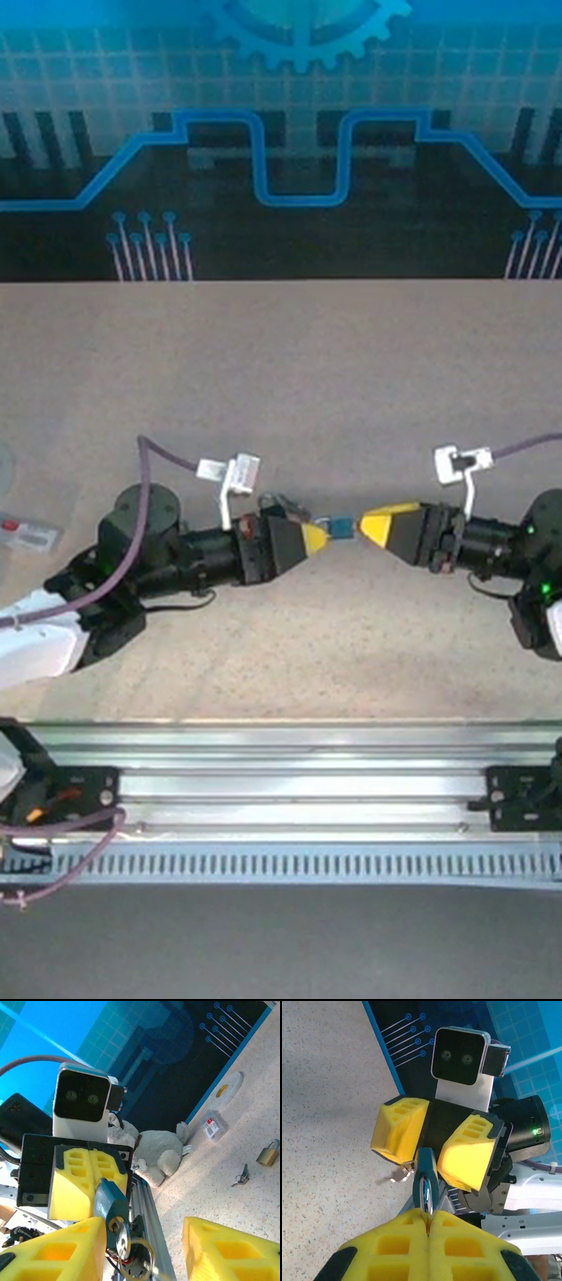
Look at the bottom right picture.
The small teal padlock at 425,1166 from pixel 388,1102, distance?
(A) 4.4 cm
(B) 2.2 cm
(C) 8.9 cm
(C)
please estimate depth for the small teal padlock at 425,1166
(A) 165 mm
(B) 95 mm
(B)
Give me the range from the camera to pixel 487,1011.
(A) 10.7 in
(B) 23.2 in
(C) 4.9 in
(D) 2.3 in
(B)
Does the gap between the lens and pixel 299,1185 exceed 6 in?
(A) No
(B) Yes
(B)
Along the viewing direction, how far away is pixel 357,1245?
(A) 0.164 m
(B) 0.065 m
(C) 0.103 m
(B)
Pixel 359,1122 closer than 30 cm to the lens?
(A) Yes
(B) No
(B)
